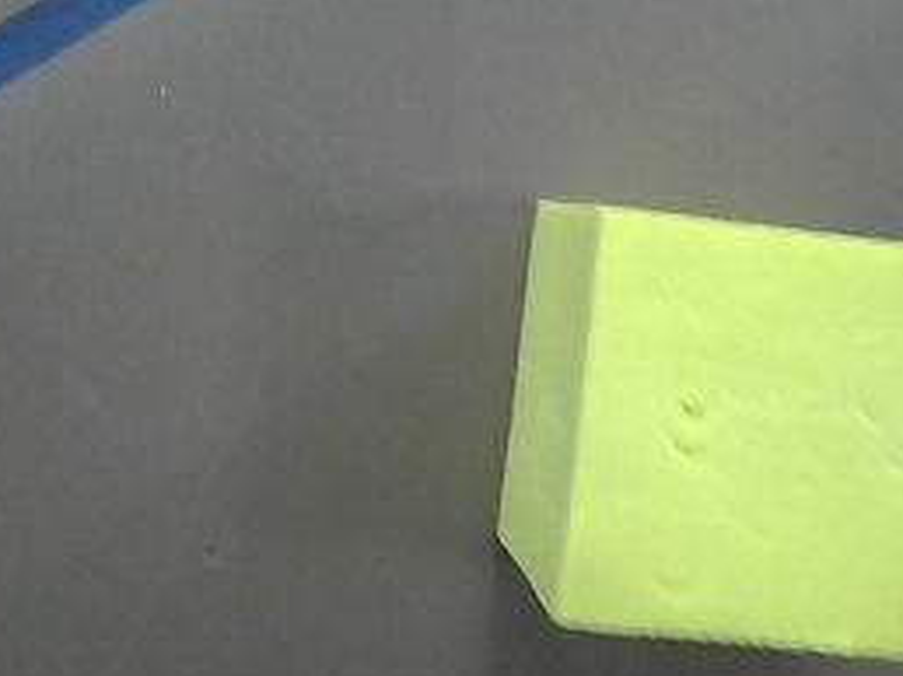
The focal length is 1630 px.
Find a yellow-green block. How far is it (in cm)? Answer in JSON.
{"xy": [736, 432], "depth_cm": 23.6}
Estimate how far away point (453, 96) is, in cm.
30.0
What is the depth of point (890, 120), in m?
0.309
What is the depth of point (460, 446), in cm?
29.9
